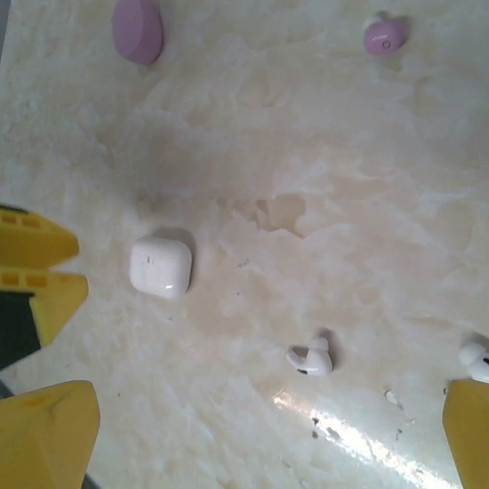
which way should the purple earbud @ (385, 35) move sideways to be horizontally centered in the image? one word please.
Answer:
Left
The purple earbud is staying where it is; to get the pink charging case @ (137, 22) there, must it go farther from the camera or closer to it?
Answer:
Closer
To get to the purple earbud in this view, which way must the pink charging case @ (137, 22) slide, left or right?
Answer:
Right
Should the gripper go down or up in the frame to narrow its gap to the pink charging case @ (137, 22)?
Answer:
Up
